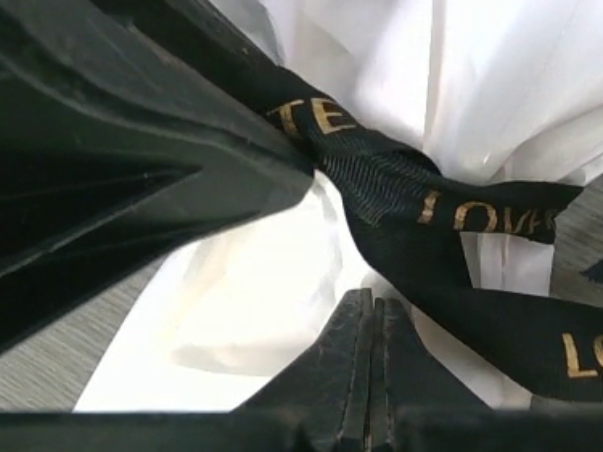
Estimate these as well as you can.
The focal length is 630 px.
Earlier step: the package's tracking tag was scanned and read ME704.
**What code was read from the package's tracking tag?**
ME704

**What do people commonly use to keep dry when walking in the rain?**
An umbrella

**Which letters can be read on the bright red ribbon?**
The ribbon is black, not red, and letters such as "LOVE" and "TE" can be read on it.

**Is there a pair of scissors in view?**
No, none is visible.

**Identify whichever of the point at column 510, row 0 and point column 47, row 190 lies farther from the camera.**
point at column 510, row 0

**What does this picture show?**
A close-up of a black ribbon with gold lettering around crinkled white material, with dark gripper parts in front.

